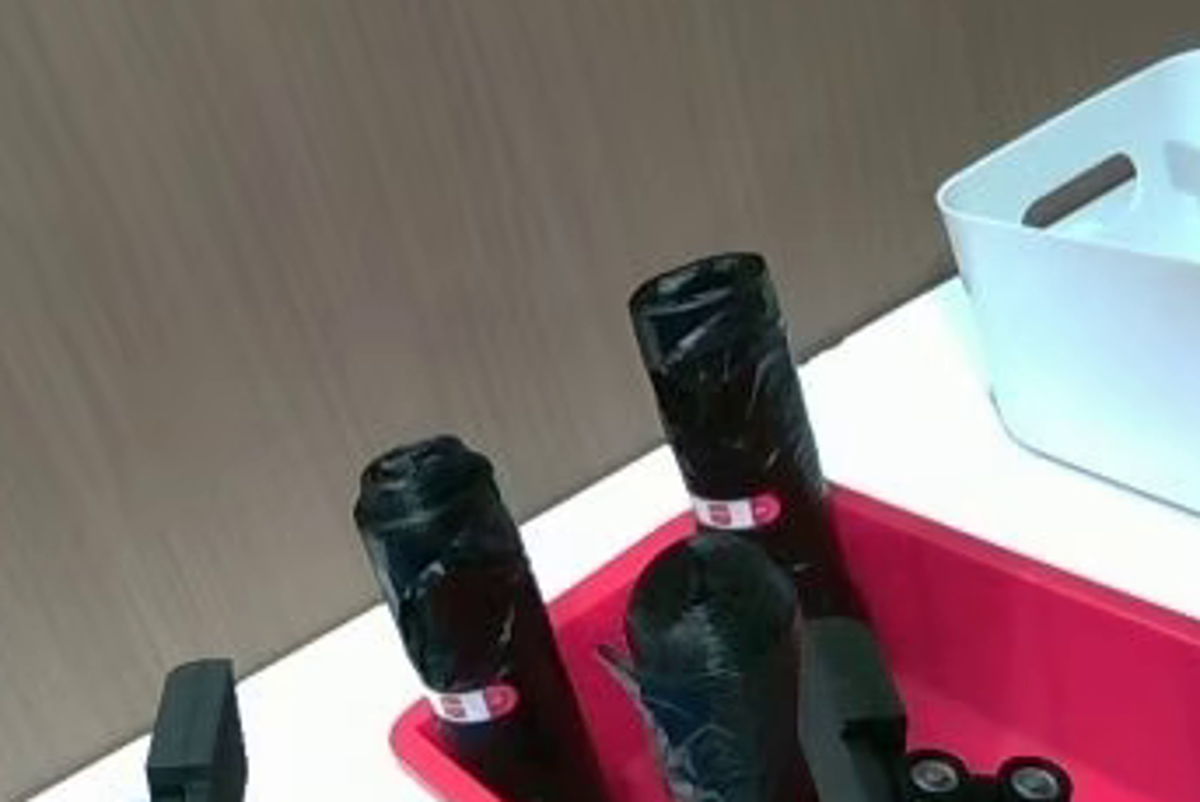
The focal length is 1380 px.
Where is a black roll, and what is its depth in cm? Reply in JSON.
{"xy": [439, 530], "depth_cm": 37.7}
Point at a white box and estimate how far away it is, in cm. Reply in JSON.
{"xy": [1194, 341], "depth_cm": 47.2}
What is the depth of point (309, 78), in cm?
56.6
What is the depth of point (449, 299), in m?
0.614
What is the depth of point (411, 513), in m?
0.378
